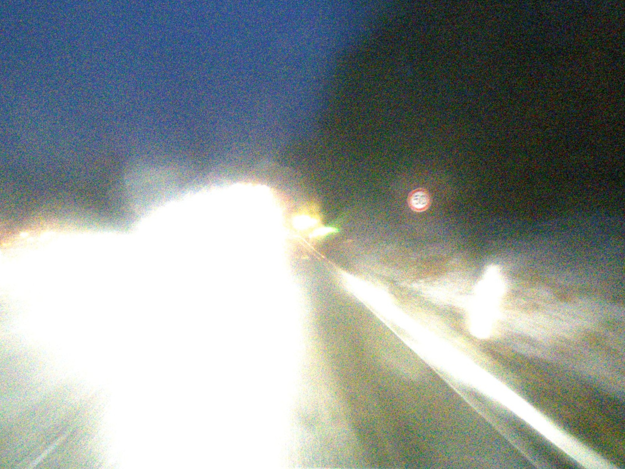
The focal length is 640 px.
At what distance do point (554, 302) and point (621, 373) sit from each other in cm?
307

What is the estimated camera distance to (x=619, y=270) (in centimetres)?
937

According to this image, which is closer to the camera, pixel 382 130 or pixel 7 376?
pixel 7 376

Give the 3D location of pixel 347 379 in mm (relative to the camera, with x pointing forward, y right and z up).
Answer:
(6687, 359, -1438)

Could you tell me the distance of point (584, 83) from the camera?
1356 cm

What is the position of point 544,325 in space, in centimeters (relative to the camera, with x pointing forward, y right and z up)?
(892, 319, -119)

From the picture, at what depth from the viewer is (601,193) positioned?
43.0 ft

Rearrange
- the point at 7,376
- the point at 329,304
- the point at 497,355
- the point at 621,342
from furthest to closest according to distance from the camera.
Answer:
the point at 329,304 > the point at 497,355 > the point at 621,342 > the point at 7,376

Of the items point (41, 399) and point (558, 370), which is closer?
point (41, 399)

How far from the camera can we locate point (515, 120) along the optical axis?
18078 millimetres

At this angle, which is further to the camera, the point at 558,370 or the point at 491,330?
the point at 491,330

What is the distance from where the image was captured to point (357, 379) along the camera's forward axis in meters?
6.68

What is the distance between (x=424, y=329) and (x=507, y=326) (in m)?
1.18

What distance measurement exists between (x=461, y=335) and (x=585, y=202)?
273 inches

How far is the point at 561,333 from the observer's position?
8315 mm

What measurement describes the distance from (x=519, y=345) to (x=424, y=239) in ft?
48.5

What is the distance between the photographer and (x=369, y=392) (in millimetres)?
6240

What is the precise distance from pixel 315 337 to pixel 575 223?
6881mm

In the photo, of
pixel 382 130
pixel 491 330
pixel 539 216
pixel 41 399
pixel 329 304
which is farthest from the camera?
pixel 382 130

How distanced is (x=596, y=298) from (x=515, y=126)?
31.5 feet

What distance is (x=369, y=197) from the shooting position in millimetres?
17369

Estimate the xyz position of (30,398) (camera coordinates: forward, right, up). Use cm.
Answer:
(575, -256, -142)

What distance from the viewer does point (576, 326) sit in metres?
8.39
